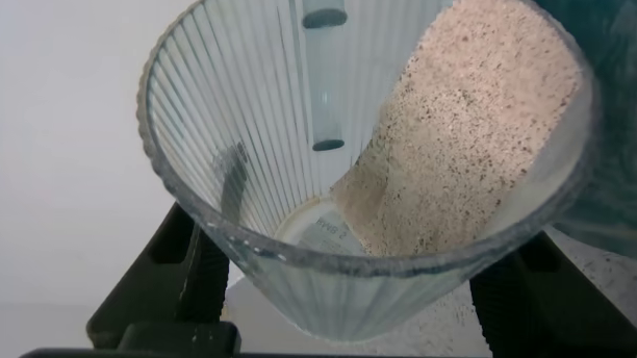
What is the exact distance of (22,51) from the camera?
0.971 ft

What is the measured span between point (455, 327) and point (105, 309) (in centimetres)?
29.5

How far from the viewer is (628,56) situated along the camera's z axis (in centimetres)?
19.4

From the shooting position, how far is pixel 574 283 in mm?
74

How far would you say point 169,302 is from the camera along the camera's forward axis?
0.068 metres

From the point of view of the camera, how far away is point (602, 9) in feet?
0.648

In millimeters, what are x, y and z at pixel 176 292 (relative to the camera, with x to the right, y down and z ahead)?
(-30, 24, 70)

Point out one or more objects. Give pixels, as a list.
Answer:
- ribbed translucent cup (247, 125)

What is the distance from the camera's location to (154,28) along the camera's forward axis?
0.285 metres

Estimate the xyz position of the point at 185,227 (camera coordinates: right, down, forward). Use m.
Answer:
(-0.035, 0.013, 0.088)

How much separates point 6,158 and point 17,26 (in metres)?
0.165

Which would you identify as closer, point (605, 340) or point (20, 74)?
point (605, 340)

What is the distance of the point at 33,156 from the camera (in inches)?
14.56

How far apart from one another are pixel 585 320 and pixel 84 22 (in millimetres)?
371

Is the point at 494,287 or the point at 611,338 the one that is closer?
the point at 611,338

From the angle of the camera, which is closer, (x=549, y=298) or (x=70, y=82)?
(x=549, y=298)

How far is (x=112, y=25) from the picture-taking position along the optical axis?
284 millimetres
